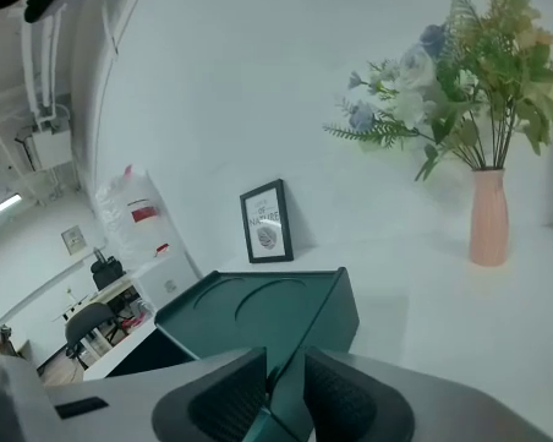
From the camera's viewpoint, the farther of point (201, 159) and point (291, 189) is point (201, 159).
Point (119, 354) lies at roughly 0.274 m from the camera.
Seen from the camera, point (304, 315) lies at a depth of 0.137 m.
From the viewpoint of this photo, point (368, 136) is 0.230 m away.
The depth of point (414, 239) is 0.311 m.
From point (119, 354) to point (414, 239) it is 0.675 m.
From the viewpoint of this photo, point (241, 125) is 0.476 m away.
